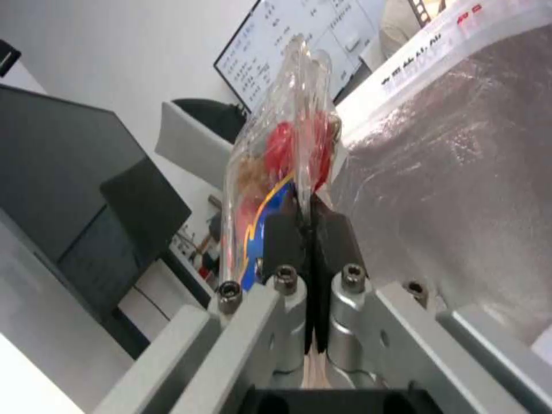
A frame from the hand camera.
Along the camera's viewing axis, the point at 241,63 is 2.58 metres out.
The distance from the camera to the point at 248,102 is 2.64 metres.
In this photo, of the point at 318,199 and the point at 328,248, the more distant one is the point at 318,199.
